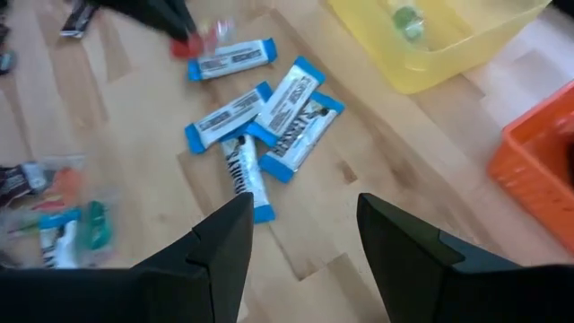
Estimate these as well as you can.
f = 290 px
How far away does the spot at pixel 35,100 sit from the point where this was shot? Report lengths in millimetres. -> about 325mm
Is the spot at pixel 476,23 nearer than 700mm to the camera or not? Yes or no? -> yes
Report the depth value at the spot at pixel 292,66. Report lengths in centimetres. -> about 28cm
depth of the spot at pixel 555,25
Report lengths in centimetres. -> about 29cm
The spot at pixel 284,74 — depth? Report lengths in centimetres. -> about 30cm
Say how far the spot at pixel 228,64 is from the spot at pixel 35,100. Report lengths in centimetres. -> about 23cm
